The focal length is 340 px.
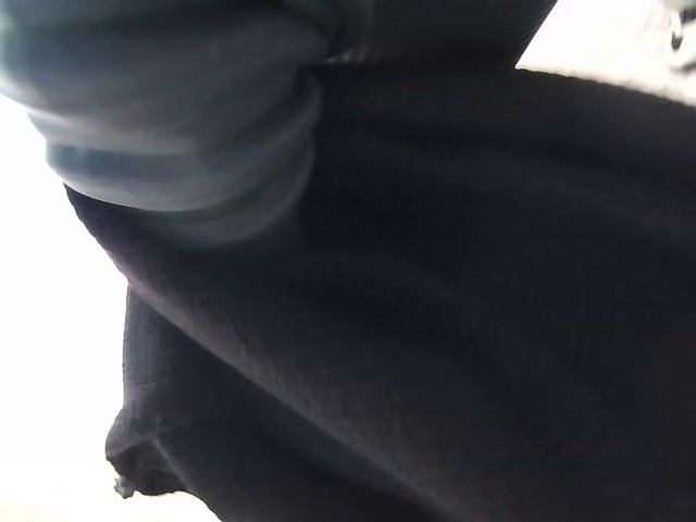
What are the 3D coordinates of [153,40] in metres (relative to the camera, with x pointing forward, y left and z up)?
(0.038, 0.020, 0.026)

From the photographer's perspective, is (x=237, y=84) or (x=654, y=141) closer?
(x=237, y=84)

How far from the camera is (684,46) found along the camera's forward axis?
58.5 centimetres

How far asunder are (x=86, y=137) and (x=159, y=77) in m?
0.015

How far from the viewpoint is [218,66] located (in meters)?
0.045

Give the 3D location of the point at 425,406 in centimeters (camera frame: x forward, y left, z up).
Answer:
(6.3, -1.7, -2.4)

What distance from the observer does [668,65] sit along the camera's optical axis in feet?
1.992

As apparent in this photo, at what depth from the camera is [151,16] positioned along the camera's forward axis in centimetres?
3.6

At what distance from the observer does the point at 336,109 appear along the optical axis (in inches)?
2.66

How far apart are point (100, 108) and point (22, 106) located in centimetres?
1.1

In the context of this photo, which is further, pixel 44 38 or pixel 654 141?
pixel 654 141

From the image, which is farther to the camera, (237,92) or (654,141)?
(654,141)

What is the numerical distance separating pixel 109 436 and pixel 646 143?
0.124 meters

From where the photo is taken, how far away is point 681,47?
1.938 feet

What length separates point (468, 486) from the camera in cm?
6.2

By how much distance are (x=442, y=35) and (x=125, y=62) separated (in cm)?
5.3

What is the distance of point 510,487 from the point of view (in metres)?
0.062

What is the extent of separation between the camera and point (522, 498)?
2.42 inches

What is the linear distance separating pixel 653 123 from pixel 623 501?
0.075m

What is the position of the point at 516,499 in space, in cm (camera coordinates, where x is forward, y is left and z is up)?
(6.1, -3.3, -4.0)

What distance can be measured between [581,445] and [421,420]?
36mm
